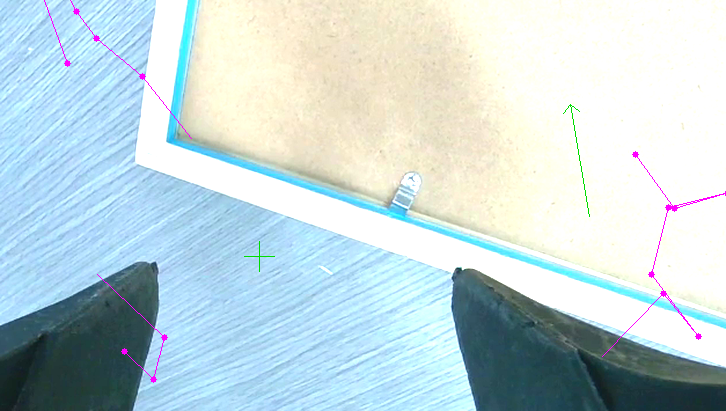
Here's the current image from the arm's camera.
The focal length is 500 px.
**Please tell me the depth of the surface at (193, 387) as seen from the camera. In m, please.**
0.279

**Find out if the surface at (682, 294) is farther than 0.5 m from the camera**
no

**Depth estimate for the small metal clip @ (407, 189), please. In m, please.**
0.231

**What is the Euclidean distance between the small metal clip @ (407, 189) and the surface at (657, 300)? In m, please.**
0.115

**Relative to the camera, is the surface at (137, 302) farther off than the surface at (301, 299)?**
no

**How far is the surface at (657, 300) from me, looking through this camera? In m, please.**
0.222

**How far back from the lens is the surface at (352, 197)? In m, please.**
0.236

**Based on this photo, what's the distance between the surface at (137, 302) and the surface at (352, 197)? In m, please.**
0.126

